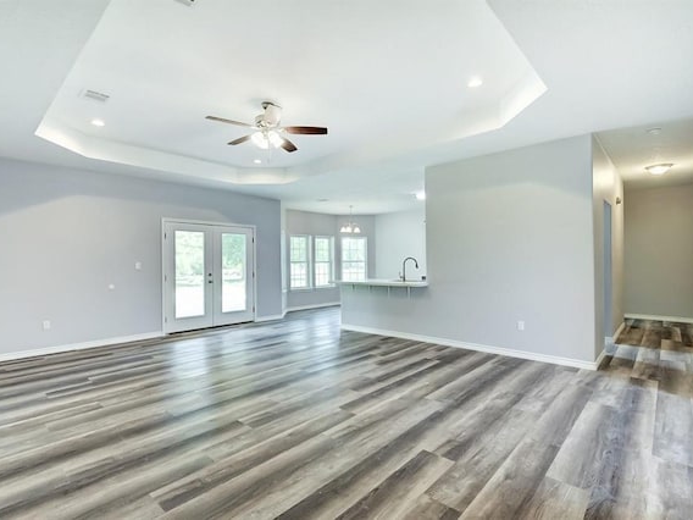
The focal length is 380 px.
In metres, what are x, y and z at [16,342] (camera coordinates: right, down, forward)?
(-4.57, 1.14, 5.17)

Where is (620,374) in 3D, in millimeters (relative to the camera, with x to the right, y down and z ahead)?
(3034, 1266, 4280)

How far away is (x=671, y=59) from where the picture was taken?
2.77 metres

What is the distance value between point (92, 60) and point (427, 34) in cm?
276

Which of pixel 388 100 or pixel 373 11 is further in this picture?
pixel 388 100

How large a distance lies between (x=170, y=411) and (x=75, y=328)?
11.6 ft

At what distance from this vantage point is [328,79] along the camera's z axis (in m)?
3.57

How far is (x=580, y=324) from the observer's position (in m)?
4.53

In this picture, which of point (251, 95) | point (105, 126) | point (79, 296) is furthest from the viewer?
point (79, 296)

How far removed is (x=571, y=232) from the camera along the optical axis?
4.57 m

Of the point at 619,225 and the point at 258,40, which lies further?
the point at 619,225

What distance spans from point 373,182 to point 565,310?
378 centimetres

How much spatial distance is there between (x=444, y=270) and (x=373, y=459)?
368cm

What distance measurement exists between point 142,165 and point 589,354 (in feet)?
21.6

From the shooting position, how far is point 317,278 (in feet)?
35.8

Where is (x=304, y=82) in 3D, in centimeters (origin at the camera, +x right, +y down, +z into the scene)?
(-40, -168, 360)

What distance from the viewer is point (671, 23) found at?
2361mm

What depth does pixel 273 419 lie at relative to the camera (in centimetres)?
311

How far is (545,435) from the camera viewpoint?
2835 mm

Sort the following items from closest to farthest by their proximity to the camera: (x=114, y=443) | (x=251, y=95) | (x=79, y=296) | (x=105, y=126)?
(x=114, y=443) → (x=251, y=95) → (x=105, y=126) → (x=79, y=296)

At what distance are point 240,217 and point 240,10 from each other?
5.61 metres

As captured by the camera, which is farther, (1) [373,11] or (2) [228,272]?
(2) [228,272]

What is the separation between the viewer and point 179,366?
184 inches
